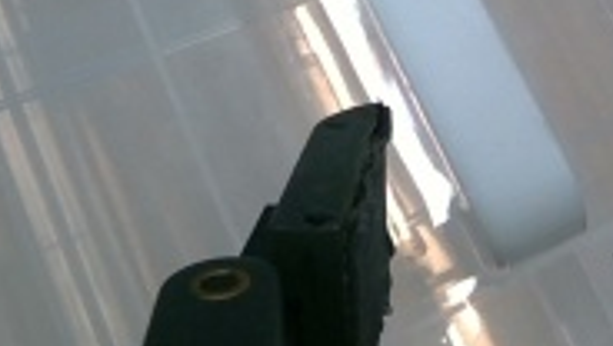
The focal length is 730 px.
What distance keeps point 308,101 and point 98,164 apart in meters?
0.087

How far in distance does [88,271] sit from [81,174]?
38 millimetres

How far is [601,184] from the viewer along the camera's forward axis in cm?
30.3

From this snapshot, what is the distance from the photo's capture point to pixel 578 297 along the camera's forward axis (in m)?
0.294

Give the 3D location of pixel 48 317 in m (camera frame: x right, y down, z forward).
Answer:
(-0.093, 0.053, 0.297)

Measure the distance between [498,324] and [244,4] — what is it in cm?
17.4

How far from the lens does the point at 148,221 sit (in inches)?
12.00

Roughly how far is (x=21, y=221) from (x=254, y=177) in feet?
0.289

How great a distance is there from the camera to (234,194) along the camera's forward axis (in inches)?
12.05

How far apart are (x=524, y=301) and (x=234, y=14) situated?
0.572 feet

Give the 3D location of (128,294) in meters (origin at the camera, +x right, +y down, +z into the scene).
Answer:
(-0.065, 0.046, 0.299)

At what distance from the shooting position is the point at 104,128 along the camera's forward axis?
313 mm

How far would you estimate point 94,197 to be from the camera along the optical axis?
12.09 inches

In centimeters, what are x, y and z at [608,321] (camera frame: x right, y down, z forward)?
(12.6, 6.3, 29.2)

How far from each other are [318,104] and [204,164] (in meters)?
0.052

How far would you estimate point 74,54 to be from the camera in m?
0.320

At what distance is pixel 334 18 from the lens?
1.056 ft

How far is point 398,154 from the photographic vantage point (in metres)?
0.308
